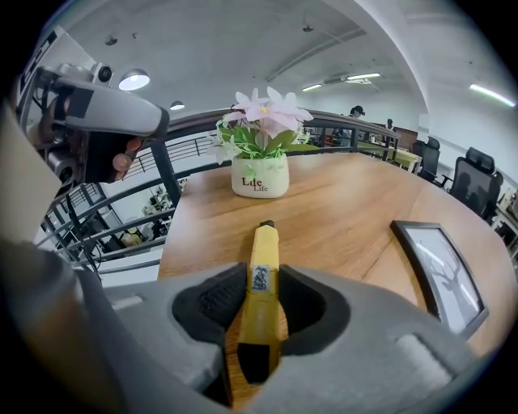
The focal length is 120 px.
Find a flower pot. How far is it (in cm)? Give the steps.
Pixel: (256, 179)
Edge pixels: (231, 179), (288, 175)
Size in the image = sqrt((288 - 231)^2 + (179 - 175)^2) = 57 px
Physical size: about 11.7 cm
Distance = focal length * physical size / size in the image = 120 * 11.7 / 57 = 24.6 cm
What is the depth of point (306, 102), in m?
4.197
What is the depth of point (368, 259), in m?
0.119
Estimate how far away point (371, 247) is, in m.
0.131
